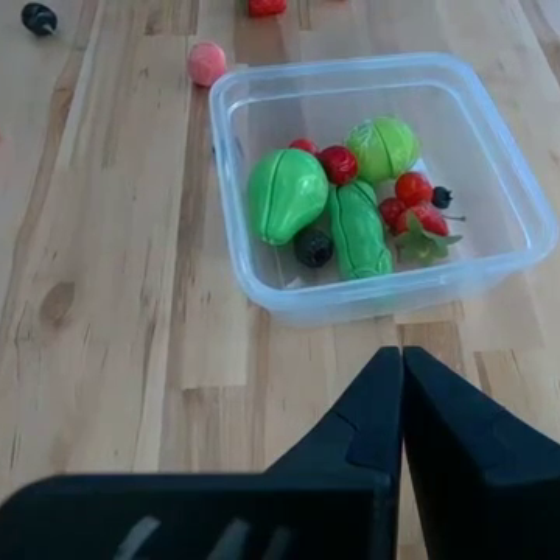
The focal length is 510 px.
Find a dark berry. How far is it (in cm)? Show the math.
Pixel: (315, 246)
Edge pixels: (300, 234), (327, 262)
Apparent size = sqrt((327 - 300)^2 + (262 - 234)^2) = 39 px
Physical size: about 2.4 cm
Depth = focal length * physical size / apparent size = 510 * 2.4 / 39 = 31.4 cm
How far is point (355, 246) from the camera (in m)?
0.303
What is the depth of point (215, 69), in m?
0.392
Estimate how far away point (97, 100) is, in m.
0.384
